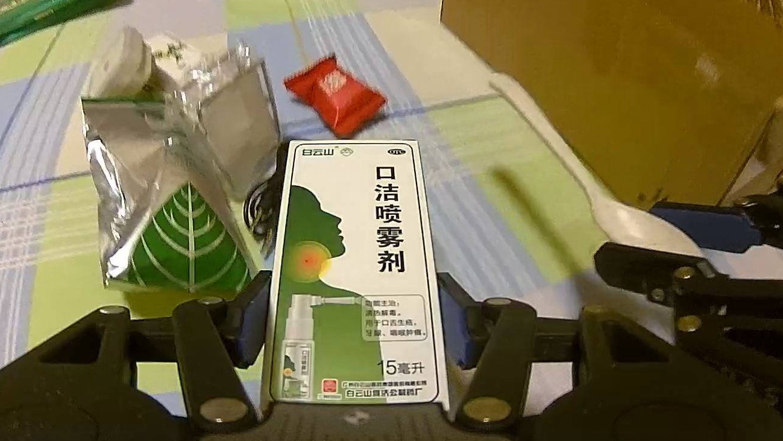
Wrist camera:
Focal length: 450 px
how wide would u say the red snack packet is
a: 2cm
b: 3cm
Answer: b
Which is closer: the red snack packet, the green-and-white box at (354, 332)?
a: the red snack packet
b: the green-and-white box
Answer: b
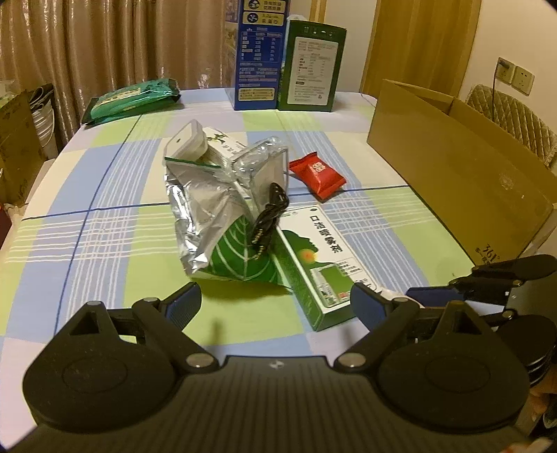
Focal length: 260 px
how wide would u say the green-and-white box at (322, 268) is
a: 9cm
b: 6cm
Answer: b
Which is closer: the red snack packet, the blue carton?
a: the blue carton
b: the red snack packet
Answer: b
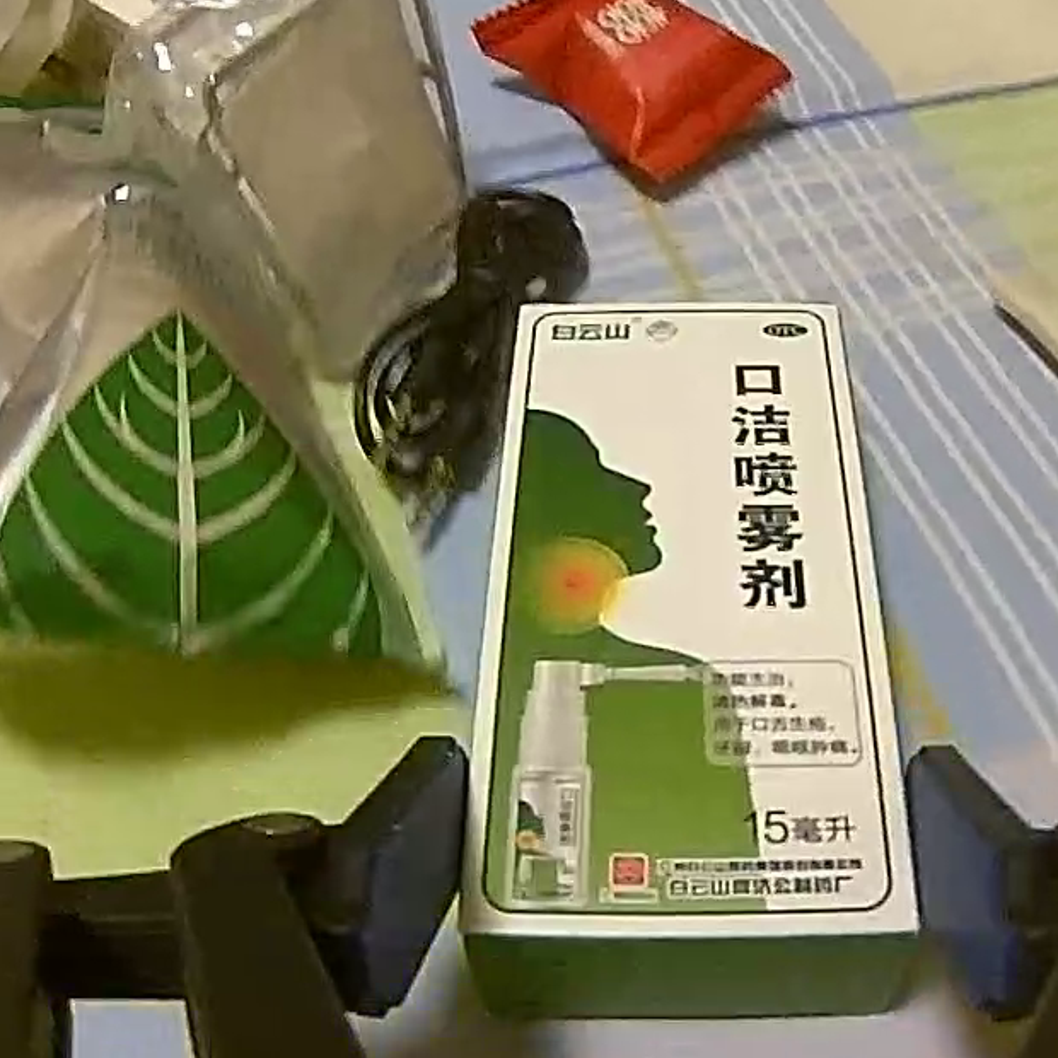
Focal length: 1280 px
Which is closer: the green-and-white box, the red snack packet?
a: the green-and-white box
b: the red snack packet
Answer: a
